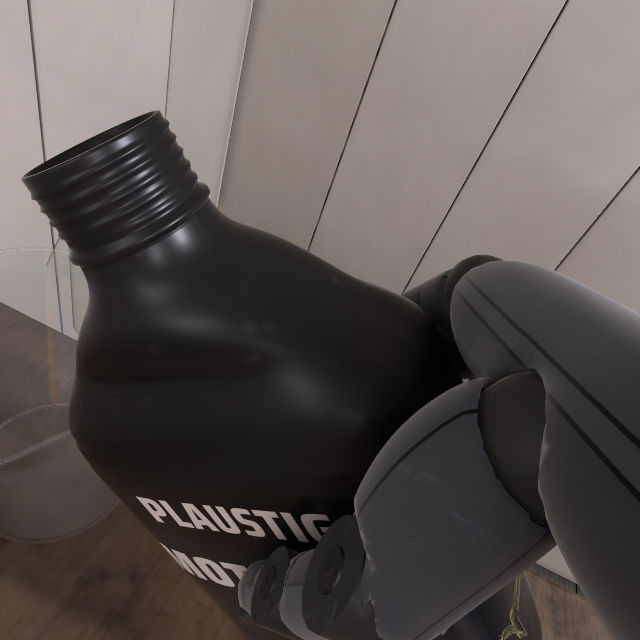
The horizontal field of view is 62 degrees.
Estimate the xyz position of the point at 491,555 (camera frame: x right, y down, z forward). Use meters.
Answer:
(0.027, 0.037, 0.083)

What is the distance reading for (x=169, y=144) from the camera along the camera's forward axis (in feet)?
0.370

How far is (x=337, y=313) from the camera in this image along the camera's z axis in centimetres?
11.9

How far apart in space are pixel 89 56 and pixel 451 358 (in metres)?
0.501

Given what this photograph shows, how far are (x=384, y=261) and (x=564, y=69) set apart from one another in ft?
1.315

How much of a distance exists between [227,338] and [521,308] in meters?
0.059

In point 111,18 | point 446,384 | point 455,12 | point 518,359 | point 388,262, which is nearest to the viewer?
point 518,359

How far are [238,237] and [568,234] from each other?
2.592 feet

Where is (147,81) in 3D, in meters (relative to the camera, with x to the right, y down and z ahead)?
(-0.195, -0.269, 0.595)

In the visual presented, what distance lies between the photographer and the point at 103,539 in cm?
33.6

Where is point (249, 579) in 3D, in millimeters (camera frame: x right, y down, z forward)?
(-19, 71, 145)

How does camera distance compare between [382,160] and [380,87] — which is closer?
[380,87]

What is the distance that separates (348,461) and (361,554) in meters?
0.020

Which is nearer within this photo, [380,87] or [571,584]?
[380,87]

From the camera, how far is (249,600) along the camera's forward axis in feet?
0.466

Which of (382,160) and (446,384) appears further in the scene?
(382,160)

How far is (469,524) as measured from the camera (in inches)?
3.22

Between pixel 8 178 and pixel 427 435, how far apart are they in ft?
1.627

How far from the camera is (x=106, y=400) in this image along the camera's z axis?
139 mm

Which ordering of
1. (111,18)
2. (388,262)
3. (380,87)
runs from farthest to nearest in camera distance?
(388,262)
(380,87)
(111,18)

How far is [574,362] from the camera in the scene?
78mm

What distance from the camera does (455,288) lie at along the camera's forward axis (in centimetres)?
12.7

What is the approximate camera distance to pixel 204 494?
5.41 inches
